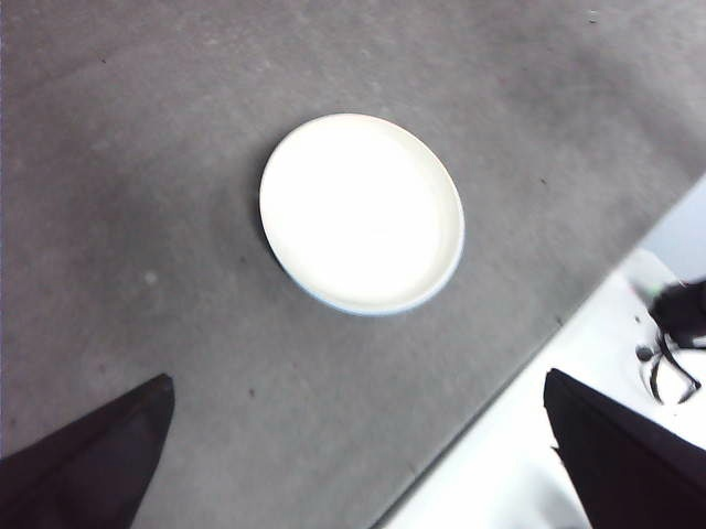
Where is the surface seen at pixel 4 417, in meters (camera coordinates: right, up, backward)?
(-0.278, -0.119, -0.390)

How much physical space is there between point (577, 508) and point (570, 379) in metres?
0.445

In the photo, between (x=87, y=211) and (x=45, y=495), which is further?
(x=87, y=211)

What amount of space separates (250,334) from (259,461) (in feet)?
0.353

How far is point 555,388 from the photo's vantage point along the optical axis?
0.115 m

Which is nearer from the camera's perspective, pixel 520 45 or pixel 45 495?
pixel 45 495

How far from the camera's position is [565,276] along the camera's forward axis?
549mm

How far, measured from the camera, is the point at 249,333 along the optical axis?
1.481 feet

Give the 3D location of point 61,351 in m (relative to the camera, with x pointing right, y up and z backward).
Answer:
(-0.246, -0.070, -0.412)

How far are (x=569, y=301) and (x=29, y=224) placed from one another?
1.729 feet

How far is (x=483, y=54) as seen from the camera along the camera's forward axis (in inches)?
23.97

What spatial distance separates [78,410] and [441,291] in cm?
33.9

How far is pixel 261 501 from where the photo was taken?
0.417 m

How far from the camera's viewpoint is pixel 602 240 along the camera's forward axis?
1.883 feet

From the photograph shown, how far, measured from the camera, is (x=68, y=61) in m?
0.482

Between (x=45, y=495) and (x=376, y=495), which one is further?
(x=376, y=495)

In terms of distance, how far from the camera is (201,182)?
480 millimetres
